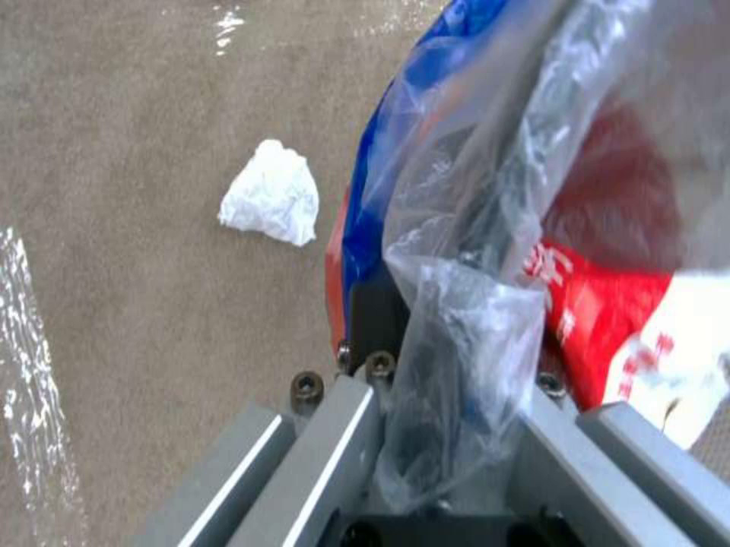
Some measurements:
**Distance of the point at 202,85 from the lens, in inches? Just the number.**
16.5

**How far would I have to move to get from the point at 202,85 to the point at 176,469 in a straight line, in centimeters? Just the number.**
31.8

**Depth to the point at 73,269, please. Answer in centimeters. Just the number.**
37.0

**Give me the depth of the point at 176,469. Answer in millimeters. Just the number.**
395

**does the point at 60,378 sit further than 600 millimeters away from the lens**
No.

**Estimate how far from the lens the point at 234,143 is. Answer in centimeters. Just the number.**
42.8

